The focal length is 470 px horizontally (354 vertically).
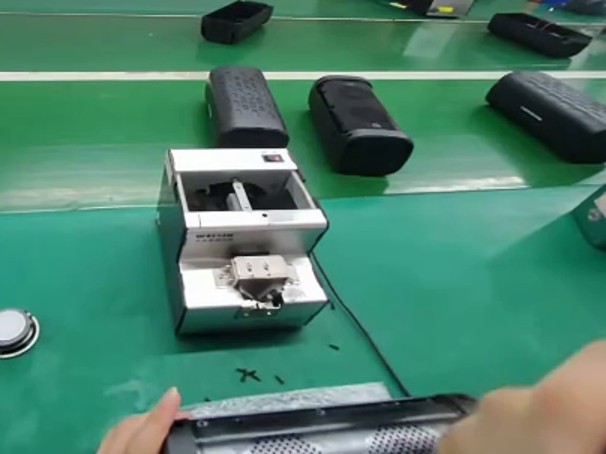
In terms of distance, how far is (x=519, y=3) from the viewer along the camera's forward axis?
72.03 inches

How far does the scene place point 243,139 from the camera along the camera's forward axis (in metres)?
0.613

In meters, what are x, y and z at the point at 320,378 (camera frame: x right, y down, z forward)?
(0.006, 0.171, 0.502)

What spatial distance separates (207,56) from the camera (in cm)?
110.0

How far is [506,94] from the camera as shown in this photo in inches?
39.36

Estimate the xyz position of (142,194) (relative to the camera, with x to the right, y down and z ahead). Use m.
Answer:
(-0.210, -0.050, 0.616)

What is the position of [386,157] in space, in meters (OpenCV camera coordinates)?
(0.115, -0.130, 0.711)

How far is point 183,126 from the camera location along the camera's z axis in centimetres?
74.7

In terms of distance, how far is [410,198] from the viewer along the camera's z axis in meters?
0.797

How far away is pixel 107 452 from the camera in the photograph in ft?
1.168

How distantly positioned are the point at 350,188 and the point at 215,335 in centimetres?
39.1

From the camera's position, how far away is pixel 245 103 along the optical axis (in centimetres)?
64.6

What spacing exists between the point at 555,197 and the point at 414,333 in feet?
1.471

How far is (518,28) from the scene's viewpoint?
1477 mm
